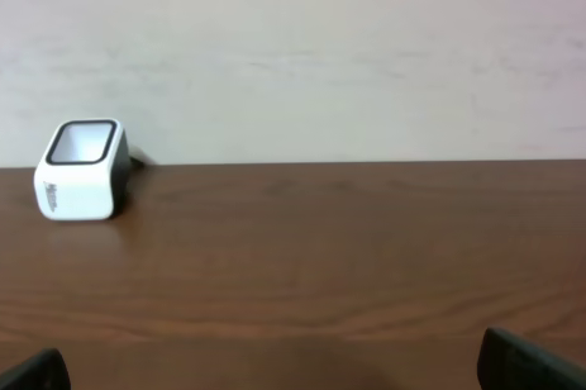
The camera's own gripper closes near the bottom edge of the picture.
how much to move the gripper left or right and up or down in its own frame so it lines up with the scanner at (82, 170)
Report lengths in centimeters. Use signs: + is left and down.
[+19.9, +6.0]
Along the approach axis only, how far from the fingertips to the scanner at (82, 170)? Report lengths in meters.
0.363
